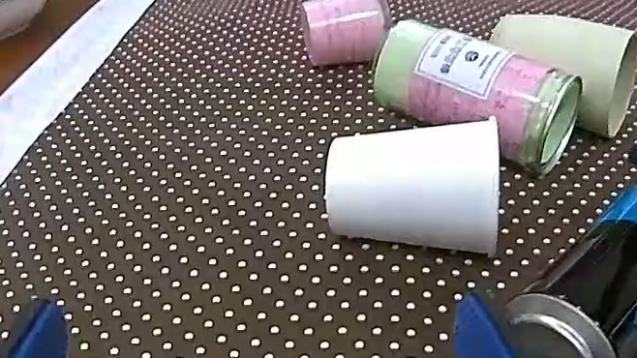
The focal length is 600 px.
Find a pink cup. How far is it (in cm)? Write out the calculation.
Position in the image: (345, 23)
Edges: (304, 37), (390, 20)
Span in pixels = sqrt((390 - 304)**2 + (37 - 20)**2) = 88 px
Actual span ~ 7.1 cm
Depth = focal length * actual span / span in pixels = 600 * 7.1 / 88 = 48.4 cm
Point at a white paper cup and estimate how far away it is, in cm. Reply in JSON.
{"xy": [417, 183], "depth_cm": 27.8}
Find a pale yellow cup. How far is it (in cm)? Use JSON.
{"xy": [600, 63], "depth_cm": 33.9}
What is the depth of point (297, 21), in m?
0.57
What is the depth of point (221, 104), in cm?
45.3
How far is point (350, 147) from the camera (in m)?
0.30
